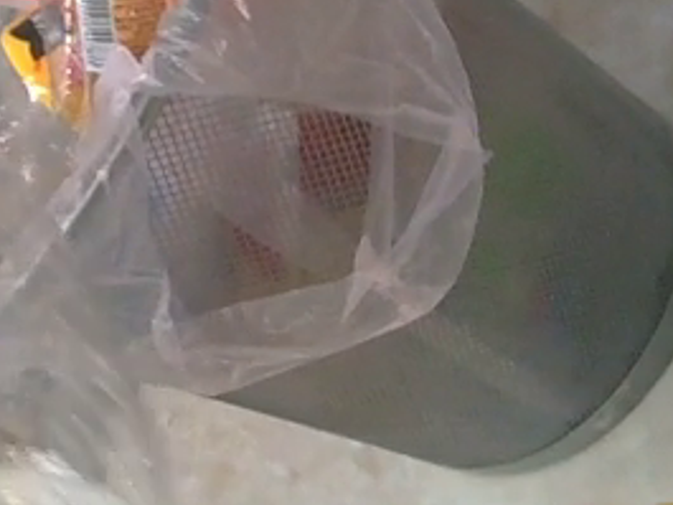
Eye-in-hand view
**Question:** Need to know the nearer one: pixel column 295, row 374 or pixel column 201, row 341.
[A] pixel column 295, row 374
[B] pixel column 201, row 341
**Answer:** [B] pixel column 201, row 341

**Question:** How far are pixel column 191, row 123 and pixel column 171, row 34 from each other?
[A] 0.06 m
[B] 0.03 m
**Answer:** [B] 0.03 m

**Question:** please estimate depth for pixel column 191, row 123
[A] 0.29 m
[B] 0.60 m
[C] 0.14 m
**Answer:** [A] 0.29 m

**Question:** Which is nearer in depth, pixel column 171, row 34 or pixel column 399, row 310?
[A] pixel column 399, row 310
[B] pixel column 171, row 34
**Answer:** [B] pixel column 171, row 34

